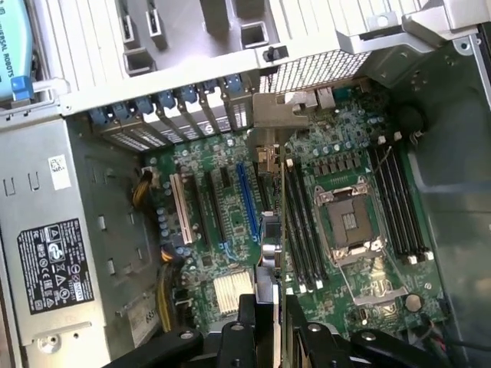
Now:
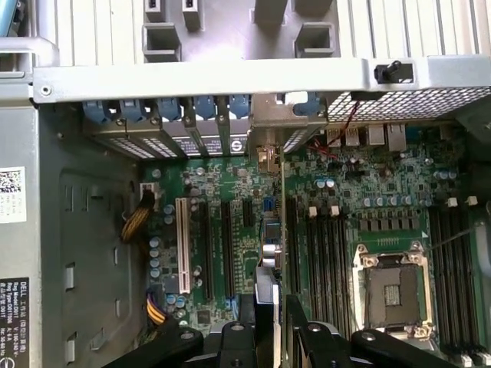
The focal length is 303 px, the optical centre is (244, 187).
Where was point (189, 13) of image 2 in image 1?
[155, 37]
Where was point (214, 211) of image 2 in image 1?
[200, 180]
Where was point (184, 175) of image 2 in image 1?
[174, 158]
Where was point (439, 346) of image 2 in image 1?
[394, 253]
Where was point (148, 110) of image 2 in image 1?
[132, 110]
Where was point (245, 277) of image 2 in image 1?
[233, 226]
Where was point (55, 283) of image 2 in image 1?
[94, 224]
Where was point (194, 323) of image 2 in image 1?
[200, 266]
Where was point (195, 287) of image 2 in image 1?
[196, 240]
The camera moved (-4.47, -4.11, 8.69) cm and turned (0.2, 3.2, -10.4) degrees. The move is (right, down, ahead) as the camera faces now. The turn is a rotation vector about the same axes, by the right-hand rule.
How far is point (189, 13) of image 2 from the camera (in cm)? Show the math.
Same point in image 1: (155, 37)
Lens distortion: small
Without the rotation = (155, 37) rotated by (-0.2, -3.2, 10.4) degrees = (166, 21)
Parallax in x = 166 - 189 = -23 px
Pixels from centre = 166 - 244 = -78 px
Depth = (focal length * move right - pixels from centre * move ahead) / parallax = (303 * (-4.47) - (-78) * 8.69) / (-23) = (-1354.41 - (-677.82)) / (-23) = -676.59 / (-23) = 29.4 cm
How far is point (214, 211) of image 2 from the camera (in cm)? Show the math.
Same point in image 1: (200, 180)
Lens distortion: small
Without the rotation = (200, 180) rotated by (-0.2, -3.2, 10.4) degrees = (185, 172)
Parallax in y = 172 - 211 = -39 px
Pixels from centre = 172 - 187 = -15 px
Depth = (focal length * move down - pixels from centre * move ahead) / parallax = (303 * (-4.11) - (-15) * 8.69) / (-39) = (-1245.33 - (-130.35)) / (-39) = -1114.98 / (-39) = 28.6 cm
